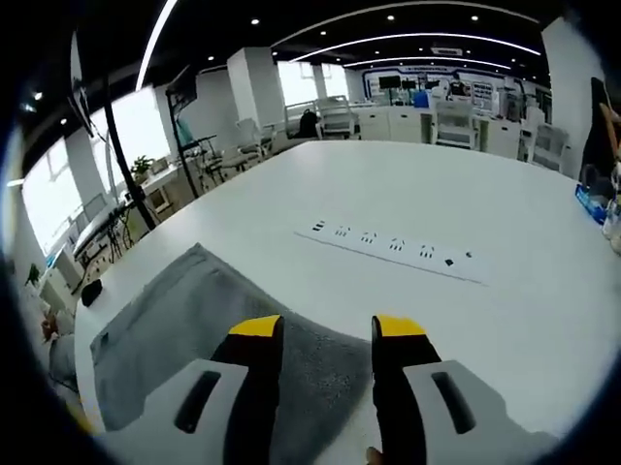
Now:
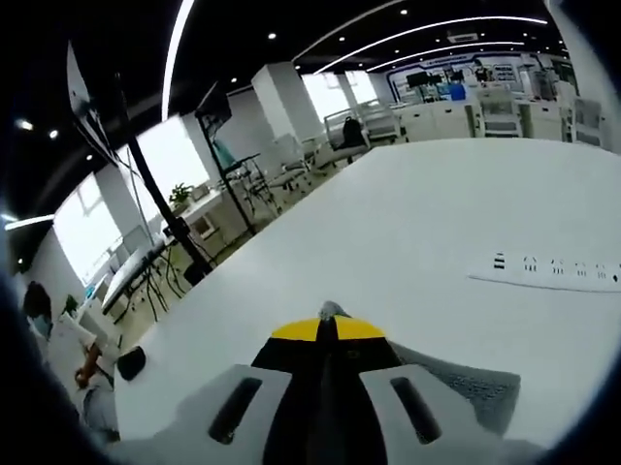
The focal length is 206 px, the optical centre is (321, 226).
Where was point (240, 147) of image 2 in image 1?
[204, 125]
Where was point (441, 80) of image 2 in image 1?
[415, 87]
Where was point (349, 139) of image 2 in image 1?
[304, 131]
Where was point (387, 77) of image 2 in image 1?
[363, 76]
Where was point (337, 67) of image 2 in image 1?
[314, 58]
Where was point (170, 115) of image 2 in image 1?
[144, 86]
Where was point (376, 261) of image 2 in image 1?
[247, 220]
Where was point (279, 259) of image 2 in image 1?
[198, 218]
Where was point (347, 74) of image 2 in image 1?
[324, 66]
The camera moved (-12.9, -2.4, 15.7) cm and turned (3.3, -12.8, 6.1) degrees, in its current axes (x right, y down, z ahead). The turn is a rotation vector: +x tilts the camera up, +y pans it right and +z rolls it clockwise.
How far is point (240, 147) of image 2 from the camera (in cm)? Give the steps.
Same point in image 1: (204, 125)
Lens distortion: too large to triangulate
Depth by eye ≈ 412.1 cm
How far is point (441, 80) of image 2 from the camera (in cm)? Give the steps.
Same point in image 1: (415, 87)
Lens distortion: too large to triangulate
Depth by eye ≈ 351.4 cm
